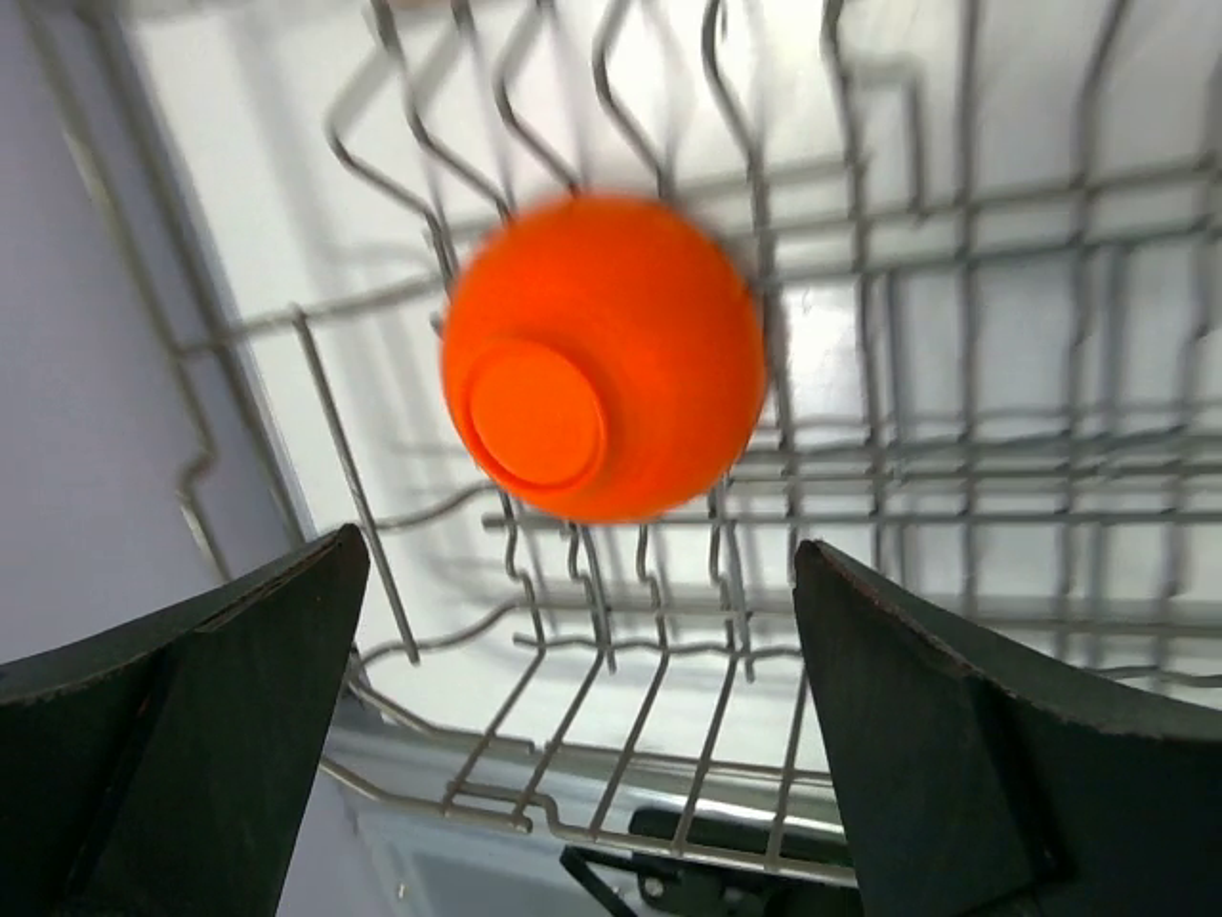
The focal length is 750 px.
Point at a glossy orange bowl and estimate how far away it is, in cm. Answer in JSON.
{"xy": [604, 363], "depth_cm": 20.3}
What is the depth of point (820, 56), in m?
0.208
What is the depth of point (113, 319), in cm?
31.6
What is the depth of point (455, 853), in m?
0.447
